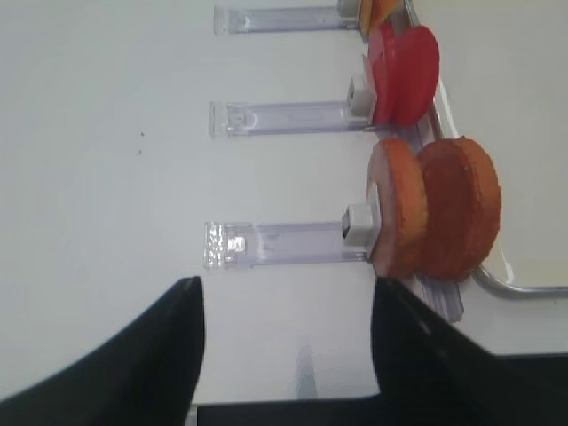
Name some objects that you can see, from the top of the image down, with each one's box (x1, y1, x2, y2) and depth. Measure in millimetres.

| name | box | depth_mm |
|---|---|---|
| clear plastic rail | [214, 6, 359, 36] | 473 |
| red round disc | [369, 22, 397, 123] | 350 |
| red round disc | [391, 26, 440, 126] | 341 |
| white tray | [431, 28, 568, 296] | 340 |
| clear plastic rail | [209, 101, 390, 138] | 406 |
| orange round disc | [367, 138, 428, 279] | 260 |
| orange round disc | [418, 138, 501, 280] | 267 |
| clear plastic rail | [204, 222, 366, 269] | 343 |
| clear plastic rail | [405, 276, 464, 323] | 322 |

